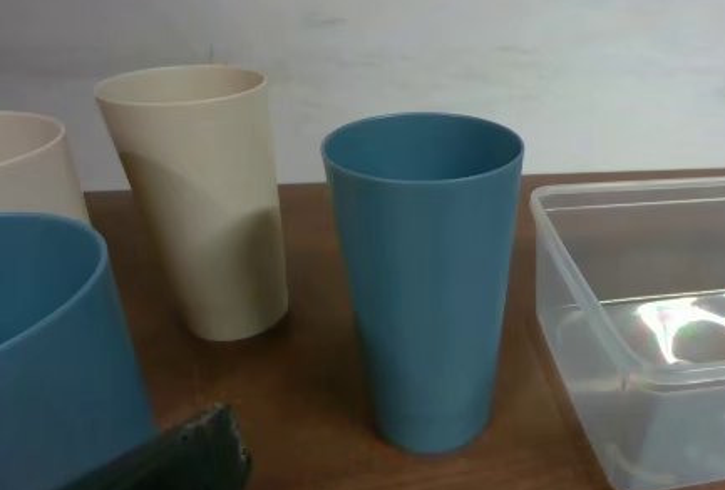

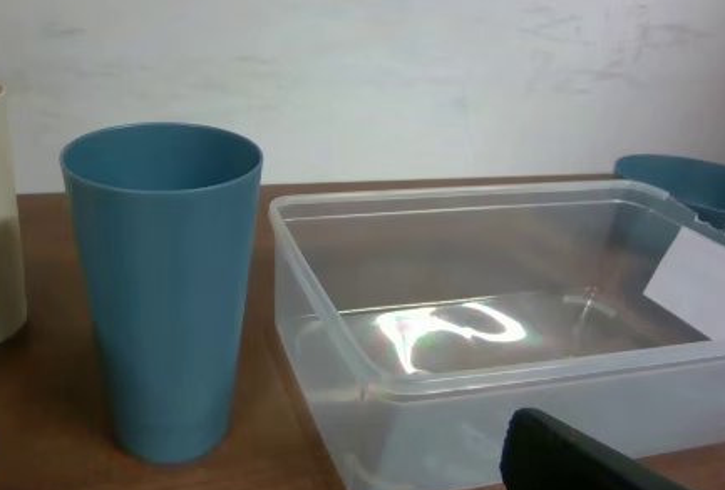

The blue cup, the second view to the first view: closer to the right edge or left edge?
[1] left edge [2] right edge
2
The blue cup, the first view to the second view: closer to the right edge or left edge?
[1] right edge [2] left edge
2
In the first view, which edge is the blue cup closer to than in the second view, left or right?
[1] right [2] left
1
